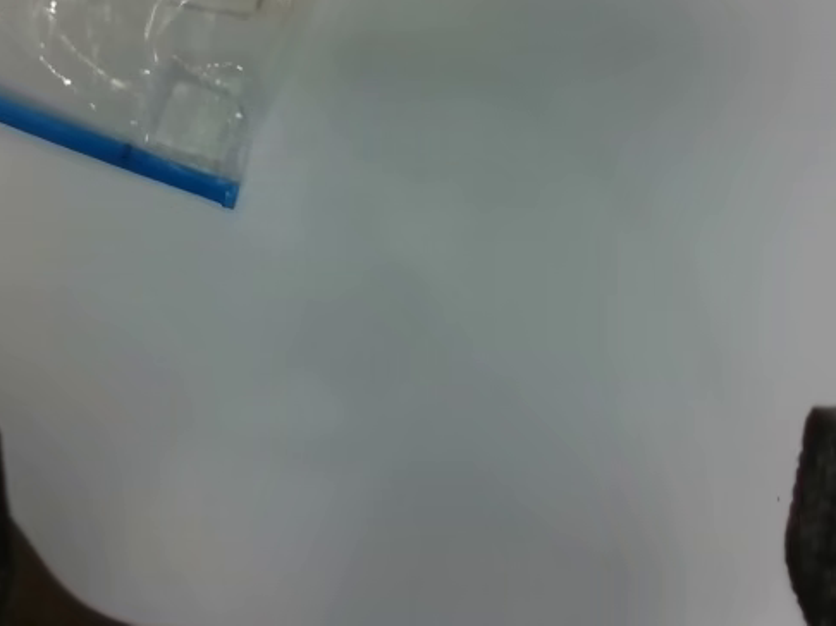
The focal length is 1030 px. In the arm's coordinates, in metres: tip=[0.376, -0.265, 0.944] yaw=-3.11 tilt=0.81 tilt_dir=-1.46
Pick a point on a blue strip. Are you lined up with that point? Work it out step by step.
Blue strip: at (6, 110)
Where the gripper would land if it went straight down: (434, 607)
Error right in the image ≈ -0.159 m
Error up in the image ≈ 0.181 m
Image right, in the arm's axes = (cos(yaw), sin(yaw)) = (cos(-3.11), sin(-3.11)) = (-1.000, -0.032)
Image up, in the arm's axes = (-sin(yaw), cos(yaw)) = (0.032, -1.000)
Move = error right * image right + error up * image up = -0.159 * (-1.000, -0.032) + 0.181 * (0.032, -1.000) = (0.165, -0.176) m
Target = tip + move = (0.376, -0.265) + (0.165, -0.176) = (0.541, -0.441) m
Length of the move = sqrt(0.165^2 + (-0.176)^2) = 0.241 m
Lined up (within 0.02 m)? 0.241 >= 0.02, so no
